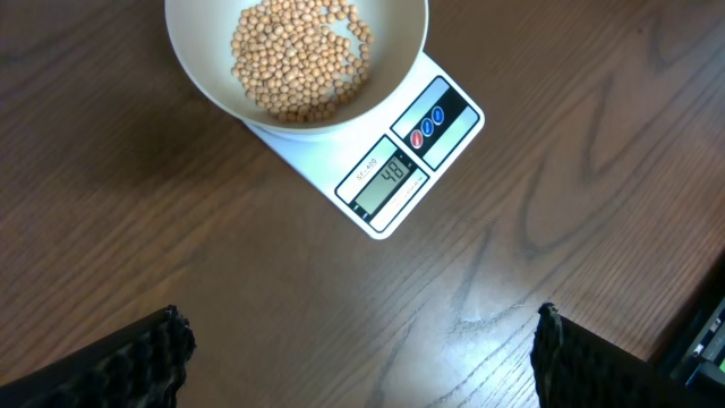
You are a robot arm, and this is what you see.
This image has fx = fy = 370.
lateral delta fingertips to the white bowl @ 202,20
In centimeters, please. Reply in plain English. To line the gripper up with the white bowl @ 202,20, it needs to move 11.3 centimeters to the left.
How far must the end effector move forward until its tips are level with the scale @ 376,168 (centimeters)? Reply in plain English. The along-axis distance from the fingertips to the scale @ 376,168 works out to 22.5 centimeters.
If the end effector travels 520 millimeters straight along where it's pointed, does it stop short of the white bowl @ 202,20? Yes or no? no
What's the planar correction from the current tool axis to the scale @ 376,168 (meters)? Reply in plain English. Aligning the claw with the scale @ 376,168 in the gripper's frame takes 0.010 meters to the right and 0.038 meters down.
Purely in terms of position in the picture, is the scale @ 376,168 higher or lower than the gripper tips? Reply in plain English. In the picture, the scale @ 376,168 appears higher than the gripper tips.
